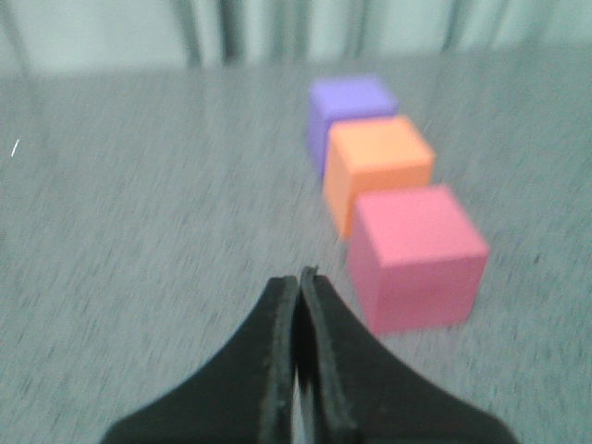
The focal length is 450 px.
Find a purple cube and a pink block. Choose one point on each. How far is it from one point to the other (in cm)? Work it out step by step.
Purple cube: at (346, 97), depth: about 39.1 cm
Pink block: at (418, 253), depth: about 24.2 cm
Difference across the image: about 11.9 cm
Depth difference = 39.1 - 24.2 = 14.9 cm
Straight-line distance = sqrt(difference across the image^2 + depth difference^2) = sqrt(11.9^2 + 14.9^2) = 19.1 cm
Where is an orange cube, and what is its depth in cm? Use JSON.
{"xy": [375, 154], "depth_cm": 31.4}
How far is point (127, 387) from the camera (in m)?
0.241
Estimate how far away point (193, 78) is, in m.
0.574
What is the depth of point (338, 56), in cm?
62.8
